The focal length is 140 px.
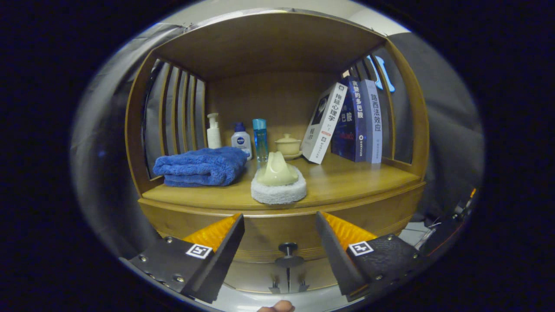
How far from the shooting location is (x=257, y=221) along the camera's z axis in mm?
151

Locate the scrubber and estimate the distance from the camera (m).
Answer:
[278,182], 0.165 m

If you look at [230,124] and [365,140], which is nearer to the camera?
[365,140]

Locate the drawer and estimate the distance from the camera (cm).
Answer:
(286, 229), 15.3 cm

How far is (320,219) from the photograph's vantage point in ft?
0.421

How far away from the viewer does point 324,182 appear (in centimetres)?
22.2

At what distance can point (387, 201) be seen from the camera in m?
0.156

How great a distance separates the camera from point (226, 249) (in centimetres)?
8.0

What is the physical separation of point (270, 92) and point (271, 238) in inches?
19.51

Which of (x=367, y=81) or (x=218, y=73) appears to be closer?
(x=367, y=81)

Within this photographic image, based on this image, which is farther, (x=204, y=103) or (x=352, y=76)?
(x=204, y=103)

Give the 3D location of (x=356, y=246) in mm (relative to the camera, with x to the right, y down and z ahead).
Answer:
(49, 62, 66)

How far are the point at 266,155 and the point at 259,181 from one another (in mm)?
254

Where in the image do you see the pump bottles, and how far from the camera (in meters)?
(213, 131), 0.407 meters

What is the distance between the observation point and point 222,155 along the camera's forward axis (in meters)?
0.238

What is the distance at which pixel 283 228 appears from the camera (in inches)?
6.01

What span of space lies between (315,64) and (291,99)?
0.176 meters

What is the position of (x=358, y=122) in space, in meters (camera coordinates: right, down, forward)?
(0.195, -0.112, 0.305)

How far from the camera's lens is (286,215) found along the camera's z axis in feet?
0.498

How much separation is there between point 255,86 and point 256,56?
152 millimetres
